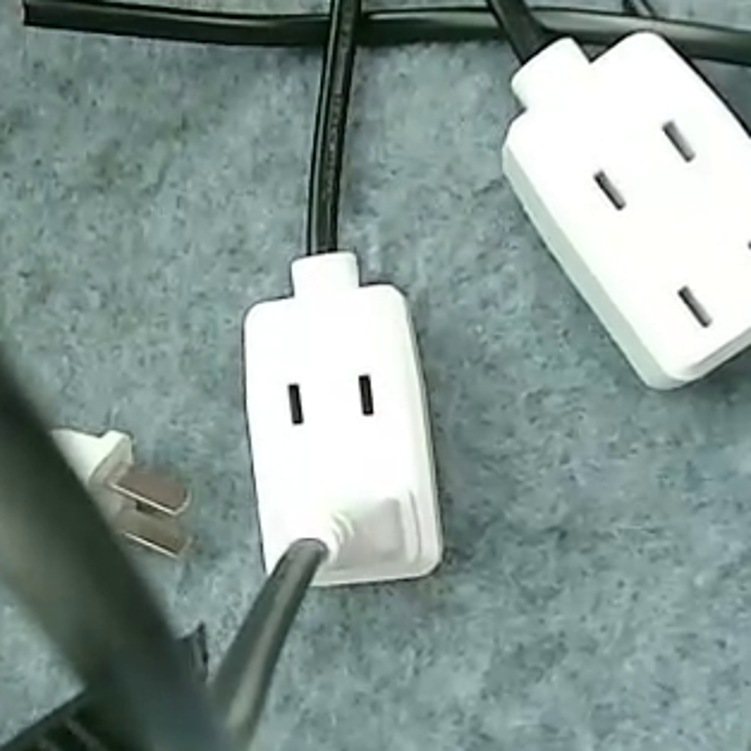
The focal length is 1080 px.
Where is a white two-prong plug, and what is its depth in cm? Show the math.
Location: (139, 501)
Edges: (63, 428), (188, 542)
Apparent span = √((188 - 63)² + (542 - 428)²) = 169 px
Physical span ≈ 3.2 cm
Distance = focal length × physical span / apparent span = 1080 × 3.2 / 169 = 20.4 cm
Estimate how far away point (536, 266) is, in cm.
18.6
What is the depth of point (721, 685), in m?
0.183
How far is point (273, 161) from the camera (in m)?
0.198
